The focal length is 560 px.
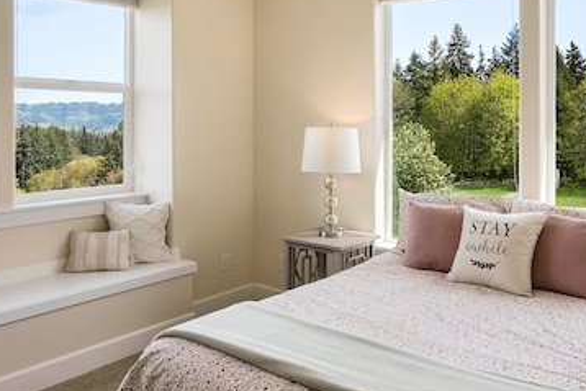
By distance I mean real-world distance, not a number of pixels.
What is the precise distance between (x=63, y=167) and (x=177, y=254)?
0.93 meters

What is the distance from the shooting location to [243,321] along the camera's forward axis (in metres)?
2.05

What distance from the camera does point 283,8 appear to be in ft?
13.2

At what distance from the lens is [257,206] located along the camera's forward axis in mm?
4365

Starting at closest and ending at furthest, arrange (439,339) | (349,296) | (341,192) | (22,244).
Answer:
(439,339) < (349,296) < (22,244) < (341,192)

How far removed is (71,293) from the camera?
3074mm

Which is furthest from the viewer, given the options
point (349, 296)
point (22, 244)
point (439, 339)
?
point (22, 244)

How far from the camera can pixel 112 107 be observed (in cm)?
384

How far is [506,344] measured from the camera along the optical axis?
1886 millimetres

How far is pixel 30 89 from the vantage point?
3.36 meters

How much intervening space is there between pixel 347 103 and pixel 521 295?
5.98 feet

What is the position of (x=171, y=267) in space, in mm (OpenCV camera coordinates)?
(-774, 448, 3624)

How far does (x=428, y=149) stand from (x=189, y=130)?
1600 mm

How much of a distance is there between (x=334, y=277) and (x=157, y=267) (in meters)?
1.40

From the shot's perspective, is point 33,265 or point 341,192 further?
point 341,192

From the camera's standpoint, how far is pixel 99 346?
10.7 feet

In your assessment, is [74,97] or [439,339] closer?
[439,339]

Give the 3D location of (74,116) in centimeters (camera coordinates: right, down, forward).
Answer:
(-142, -51, 361)

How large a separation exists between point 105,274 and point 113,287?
183mm

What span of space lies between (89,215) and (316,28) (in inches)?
77.3

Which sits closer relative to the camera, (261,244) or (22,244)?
(22,244)

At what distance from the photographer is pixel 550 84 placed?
305 cm

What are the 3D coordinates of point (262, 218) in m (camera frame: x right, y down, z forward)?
(-0.23, 0.17, 4.34)
